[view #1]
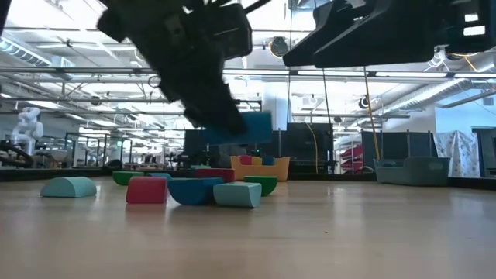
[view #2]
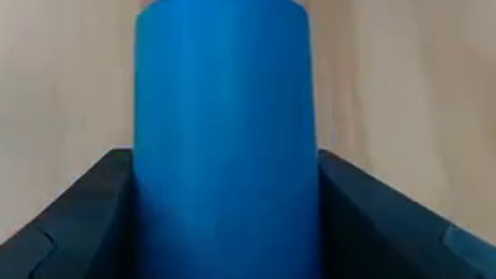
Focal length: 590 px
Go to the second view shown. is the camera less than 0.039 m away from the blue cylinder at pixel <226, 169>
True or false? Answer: False
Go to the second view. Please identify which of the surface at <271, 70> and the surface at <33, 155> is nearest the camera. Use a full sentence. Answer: Between the surface at <33, 155> and the surface at <271, 70>, the nearer to the camera turns out to be the surface at <271, 70>.
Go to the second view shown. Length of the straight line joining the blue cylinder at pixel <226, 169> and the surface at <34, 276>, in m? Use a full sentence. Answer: A string stretched from the blue cylinder at pixel <226, 169> to the surface at <34, 276> would measure 0.030 m.
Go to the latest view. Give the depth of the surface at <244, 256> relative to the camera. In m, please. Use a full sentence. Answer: The distance from the camera to the surface at <244, 256> is 0.081 m.
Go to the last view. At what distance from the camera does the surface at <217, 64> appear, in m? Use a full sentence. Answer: The depth at the surface at <217, 64> is 0.084 m.
